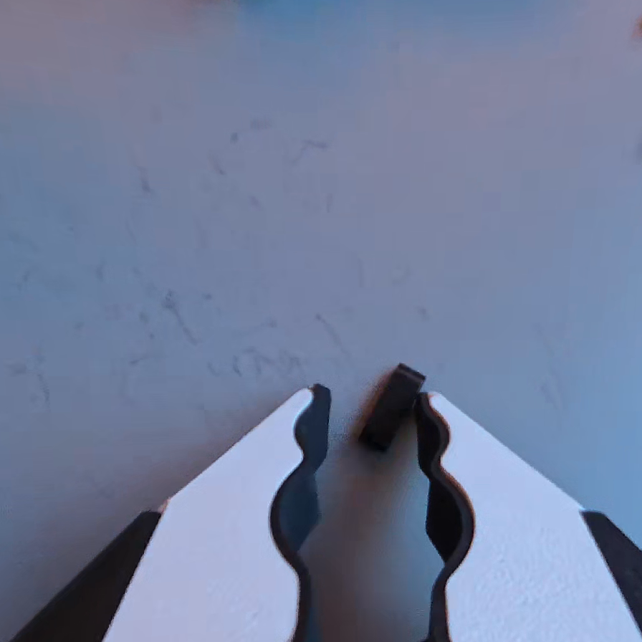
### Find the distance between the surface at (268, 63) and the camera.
7.3 in, roughly.

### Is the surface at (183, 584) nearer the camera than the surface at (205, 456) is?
Yes.

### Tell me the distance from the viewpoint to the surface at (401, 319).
It's roughly 6.3 in from the lens.

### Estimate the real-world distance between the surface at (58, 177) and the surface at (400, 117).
~3.9 in

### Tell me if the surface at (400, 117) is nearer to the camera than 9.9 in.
Yes.

